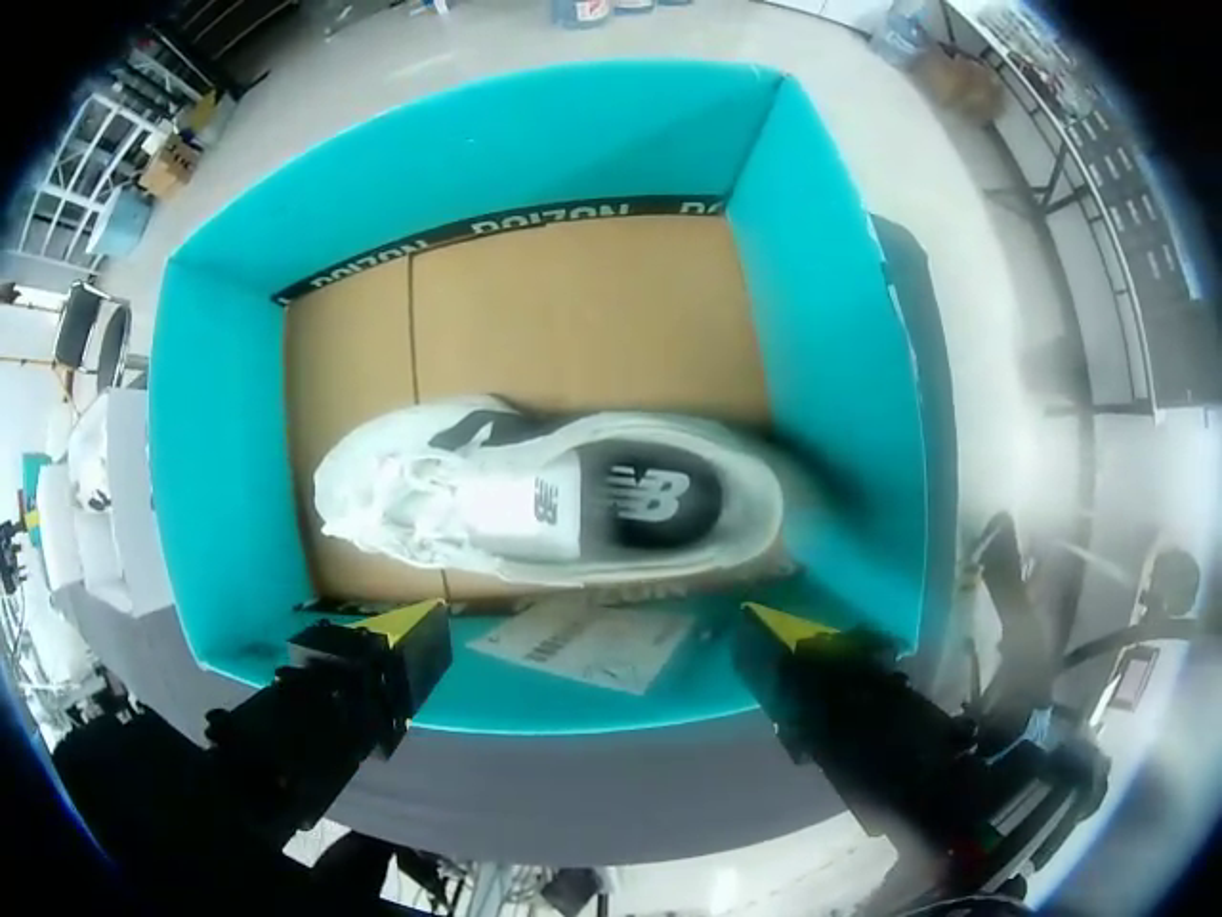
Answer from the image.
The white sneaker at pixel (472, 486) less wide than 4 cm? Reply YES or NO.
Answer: NO
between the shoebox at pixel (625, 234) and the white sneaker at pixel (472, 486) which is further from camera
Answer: the shoebox
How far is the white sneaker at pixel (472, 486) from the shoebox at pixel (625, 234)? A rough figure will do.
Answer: about 0.21 m
